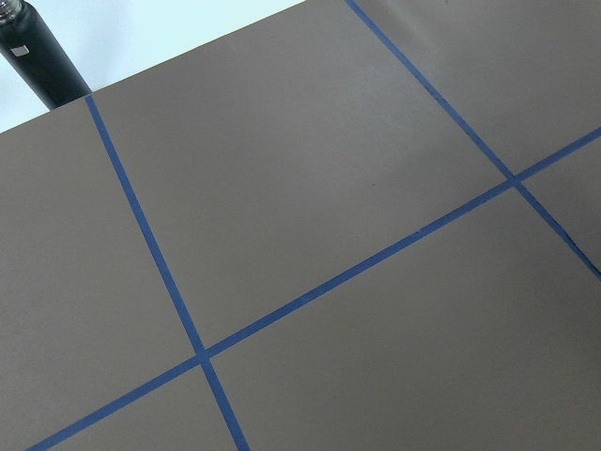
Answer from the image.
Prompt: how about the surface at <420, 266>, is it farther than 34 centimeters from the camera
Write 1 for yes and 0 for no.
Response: 1

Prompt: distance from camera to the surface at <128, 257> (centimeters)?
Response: Roughly 49.1 centimeters

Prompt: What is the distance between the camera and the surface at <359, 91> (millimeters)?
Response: Roughly 576 millimeters

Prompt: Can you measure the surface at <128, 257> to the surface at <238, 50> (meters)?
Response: Roughly 0.329 meters

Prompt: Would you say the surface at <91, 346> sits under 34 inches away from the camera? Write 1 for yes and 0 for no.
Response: 1

